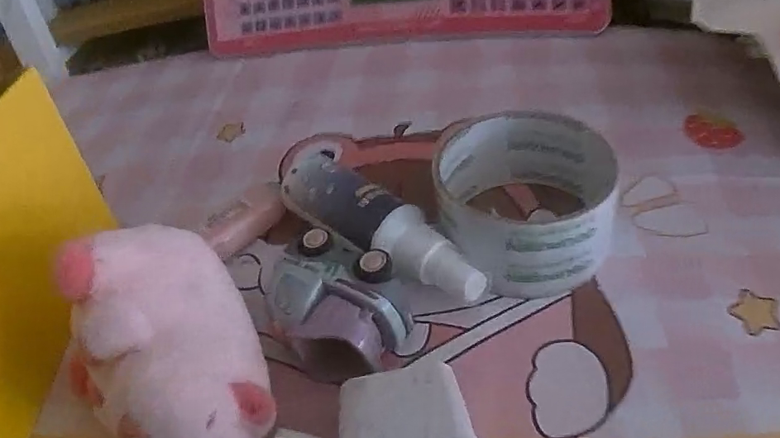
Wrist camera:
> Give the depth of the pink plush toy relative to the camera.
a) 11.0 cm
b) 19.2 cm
b
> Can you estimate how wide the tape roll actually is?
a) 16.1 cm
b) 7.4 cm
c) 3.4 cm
b
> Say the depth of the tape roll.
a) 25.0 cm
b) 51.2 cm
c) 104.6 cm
a
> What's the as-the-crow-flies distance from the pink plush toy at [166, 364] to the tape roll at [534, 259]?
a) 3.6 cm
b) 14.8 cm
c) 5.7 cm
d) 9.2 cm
b
